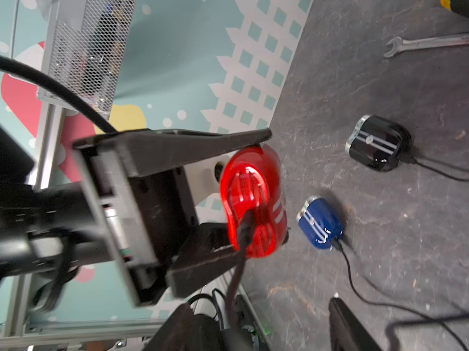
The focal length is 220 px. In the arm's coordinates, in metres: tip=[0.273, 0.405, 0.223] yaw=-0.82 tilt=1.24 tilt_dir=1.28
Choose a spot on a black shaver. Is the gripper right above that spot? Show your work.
Black shaver: at (379, 142)
Spot straight below the gripper: (458, 324)
Offset right in the image ~ -0.003 m
Offset up in the image ~ 0.175 m
Image right, in the arm's axes = (cos(yaw), sin(yaw)) = (cos(-0.82), sin(-0.82)) = (0.682, -0.731)
Image up, in the arm's axes = (-sin(yaw), cos(yaw)) = (0.731, 0.682)
Move = offset right * image right + offset up * image up = -0.003 * (0.682, -0.731) + 0.175 * (0.731, 0.682) = (0.126, 0.122) m
New position = tip + move = (0.273, 0.405) + (0.126, 0.122) = (0.399, 0.527) m
Length of the move = sqrt(0.126**2 + 0.122**2) = 0.175 m
Lined up (within 0.02 m)? 0.175 >= 0.02, so no
